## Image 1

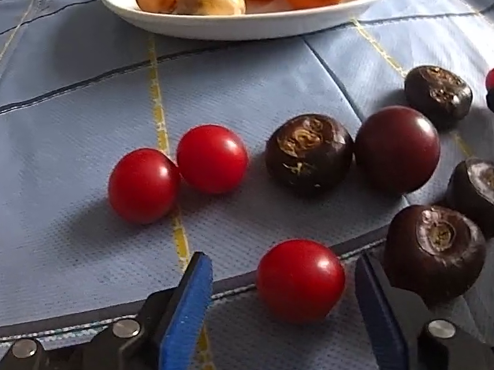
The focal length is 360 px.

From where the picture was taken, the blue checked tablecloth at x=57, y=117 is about 19.2 centimeters away.
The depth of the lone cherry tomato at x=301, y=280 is 11.0 centimeters.
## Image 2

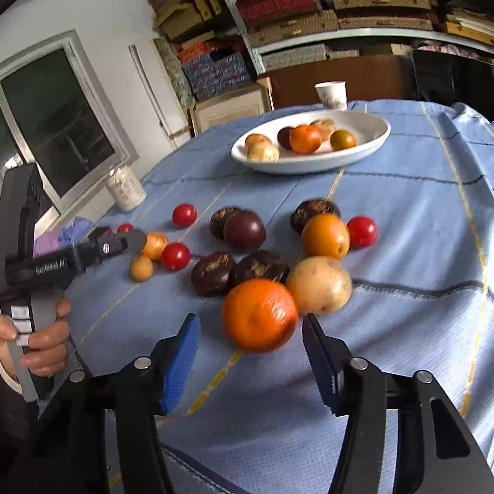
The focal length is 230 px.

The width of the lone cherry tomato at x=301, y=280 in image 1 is 3.0 centimeters.
